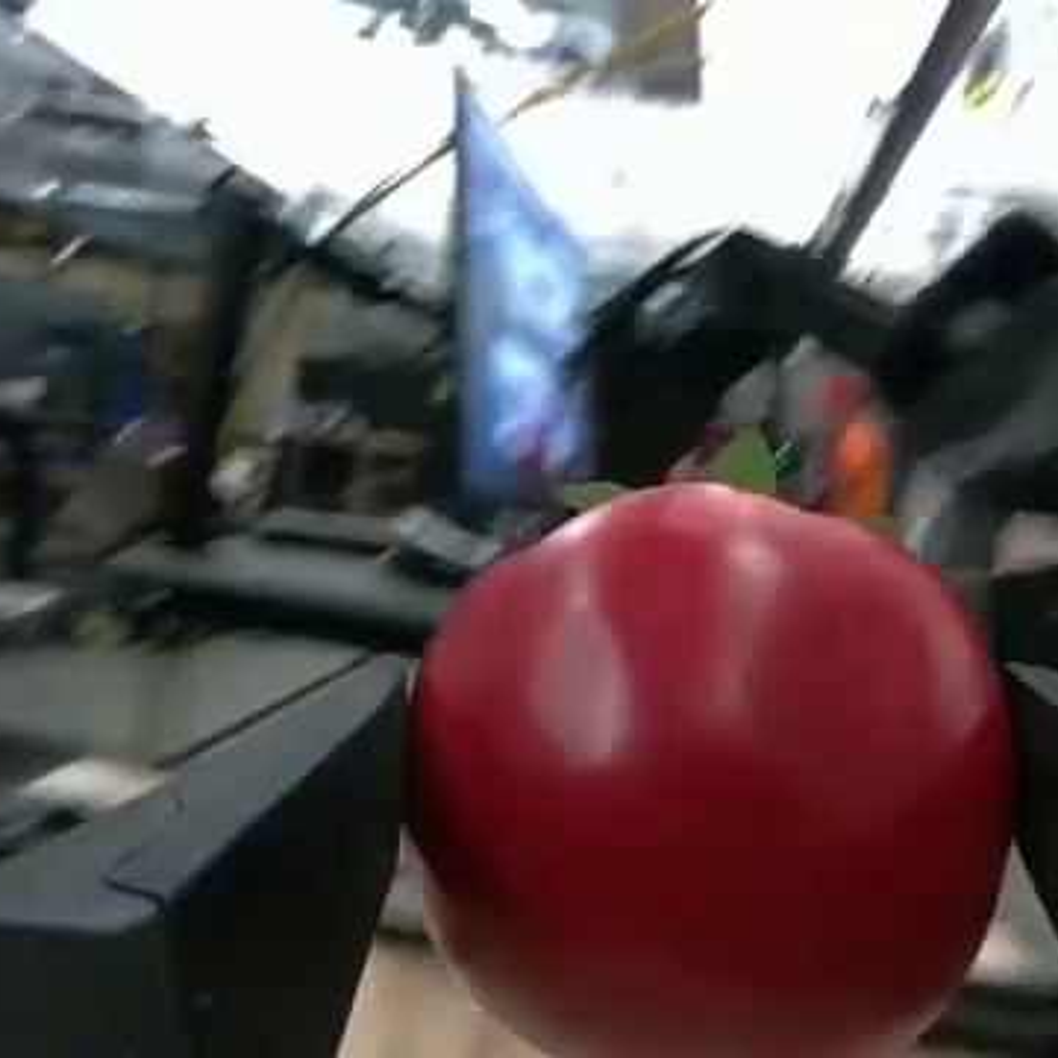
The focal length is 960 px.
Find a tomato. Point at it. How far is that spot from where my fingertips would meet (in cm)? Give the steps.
Where the fingertips would meet: at (707, 704), depth ≈ 11.0 cm
Tomato: at (712, 750), depth ≈ 8.3 cm
Forward = object depth - fingertip depth = 8.3 - 11.0 = -2.7 cm
Right of the fingertips ≈ -0.2 cm
Down from the fingertips ≈ -0.1 cm
Distance = sqrt(forward^2 + right^2 + down^2) = sqrt((-2.7)^2 + (-0.2)^2 + (-0.1)^2) = 2.7 cm
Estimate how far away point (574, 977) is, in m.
0.086
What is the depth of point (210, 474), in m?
1.022
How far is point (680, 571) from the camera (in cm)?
9.0
